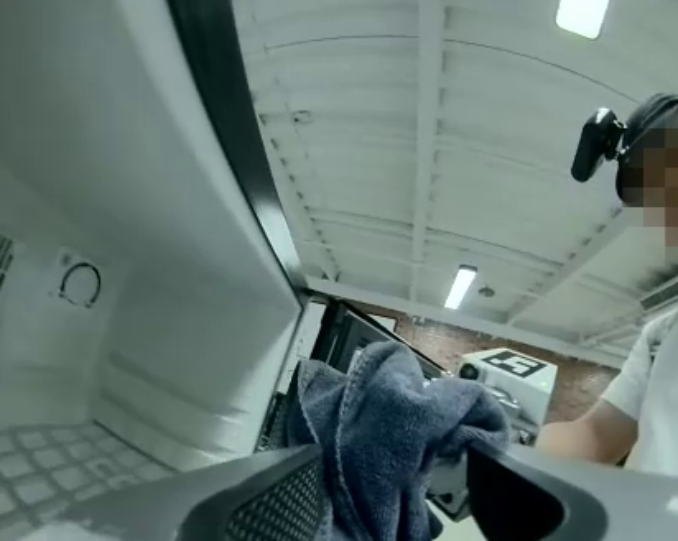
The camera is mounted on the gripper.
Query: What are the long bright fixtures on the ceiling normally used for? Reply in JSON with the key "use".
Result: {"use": "lighting the room"}
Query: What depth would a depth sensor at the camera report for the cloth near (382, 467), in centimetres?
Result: 7 centimetres
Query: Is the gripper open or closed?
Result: The gripper is partly open, with its jaws apart around a bunched cloth.
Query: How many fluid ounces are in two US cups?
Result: 16 fluid ounces
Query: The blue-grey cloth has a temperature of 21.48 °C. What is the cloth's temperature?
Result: 21.48 °C
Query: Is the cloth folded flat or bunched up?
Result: The cloth is bunched up.
